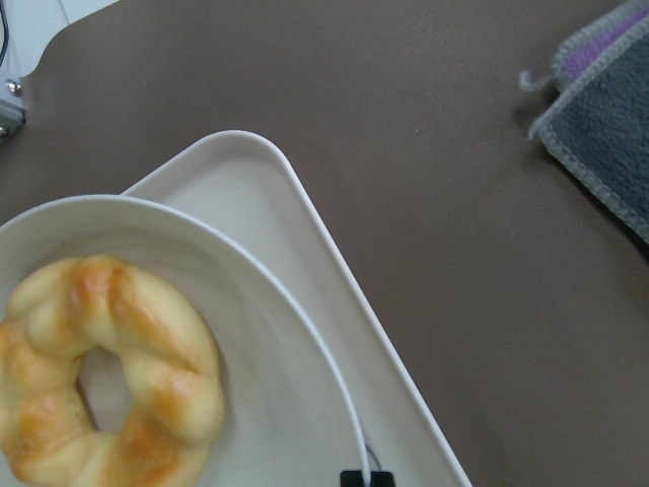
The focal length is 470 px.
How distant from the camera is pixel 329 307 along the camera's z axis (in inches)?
8.33

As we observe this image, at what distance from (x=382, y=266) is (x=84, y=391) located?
15.1 cm

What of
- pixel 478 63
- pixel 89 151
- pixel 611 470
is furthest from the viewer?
pixel 89 151

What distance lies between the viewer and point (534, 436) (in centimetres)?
18.6

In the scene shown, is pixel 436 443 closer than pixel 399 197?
Yes

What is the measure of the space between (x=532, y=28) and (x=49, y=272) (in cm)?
23.0

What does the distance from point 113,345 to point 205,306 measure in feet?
0.129

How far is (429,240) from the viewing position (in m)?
0.205

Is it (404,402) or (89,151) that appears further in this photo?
(89,151)

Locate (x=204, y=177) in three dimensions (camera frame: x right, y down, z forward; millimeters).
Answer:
(-61, -33, 235)

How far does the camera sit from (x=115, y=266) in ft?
0.642

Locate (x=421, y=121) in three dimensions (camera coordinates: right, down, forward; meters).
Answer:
(0.043, -0.054, 0.211)

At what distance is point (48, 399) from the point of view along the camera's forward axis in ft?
0.655

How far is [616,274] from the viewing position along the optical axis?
7.27 inches

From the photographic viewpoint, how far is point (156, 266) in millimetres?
204

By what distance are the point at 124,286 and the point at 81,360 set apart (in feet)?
0.187

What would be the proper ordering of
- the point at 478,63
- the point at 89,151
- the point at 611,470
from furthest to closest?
the point at 89,151, the point at 478,63, the point at 611,470

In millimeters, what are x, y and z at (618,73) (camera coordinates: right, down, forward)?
(114, -66, 182)

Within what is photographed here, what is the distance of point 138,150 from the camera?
9.82 inches

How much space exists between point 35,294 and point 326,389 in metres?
0.126

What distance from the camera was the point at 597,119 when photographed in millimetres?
184

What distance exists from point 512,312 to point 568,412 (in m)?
0.043

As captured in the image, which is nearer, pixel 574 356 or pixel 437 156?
pixel 574 356
